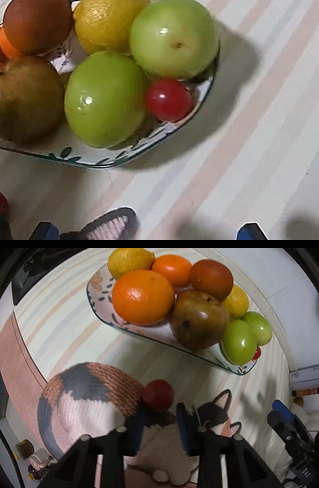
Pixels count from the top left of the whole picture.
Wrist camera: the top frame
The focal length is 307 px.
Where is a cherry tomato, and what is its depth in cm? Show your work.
Location: (168, 98)
Opposite edges: (146, 96), (193, 105)
Apparent span = sqrt((193 - 146)^2 + (105 - 96)^2) = 48 px
Actual span: about 2.8 cm
Distance = focal length * actual span / apparent span = 307 * 2.8 / 48 = 17.9 cm
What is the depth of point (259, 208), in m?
0.171
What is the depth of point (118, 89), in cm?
17.2
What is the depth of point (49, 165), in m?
0.231
